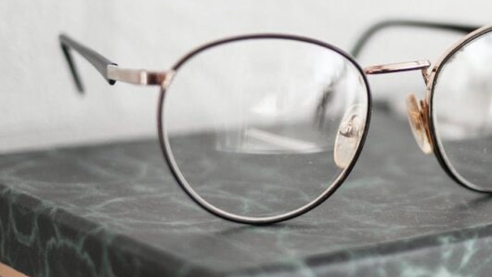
7.3 centimetres wide hole, the round lens at pixel (x=263, y=125) pass or not
yes
How far apart, point to point, are the metal eyeglass frame at pixel (x=416, y=110) and the dark rim of glasses at pixel (x=284, y=215)? Roughly is fine. Don't use digits.
five centimetres
How wide is the dark rim of glasses at pixel (x=284, y=215), for grasping purposes? Roughly is fine. Don't use digits.
five centimetres
Looking at this photo, what's the depth of the round lens at pixel (x=263, y=125)? Roughly is fine. Don't use digits.
forty-four centimetres
Measure how far the eyeglasses at pixel (x=322, y=111) and the round lens at pixel (x=263, y=125) are from each other. Roughly is fine. Don't use digits.
three centimetres
